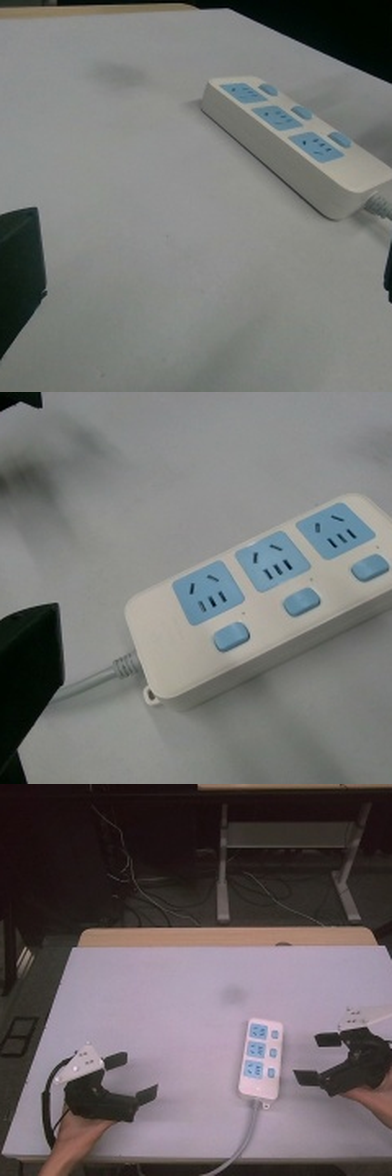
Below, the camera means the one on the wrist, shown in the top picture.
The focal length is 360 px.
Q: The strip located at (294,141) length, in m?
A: About 0.162 m.
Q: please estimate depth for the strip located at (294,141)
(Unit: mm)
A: About 270 mm.
